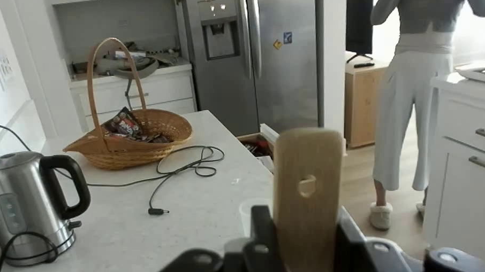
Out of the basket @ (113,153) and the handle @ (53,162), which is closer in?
The handle.

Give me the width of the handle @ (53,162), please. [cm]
Around 7 centimetres.

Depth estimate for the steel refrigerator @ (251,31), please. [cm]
Around 258 centimetres.

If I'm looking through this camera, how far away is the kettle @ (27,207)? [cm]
Around 70 centimetres.

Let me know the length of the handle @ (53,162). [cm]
Around 12 centimetres.

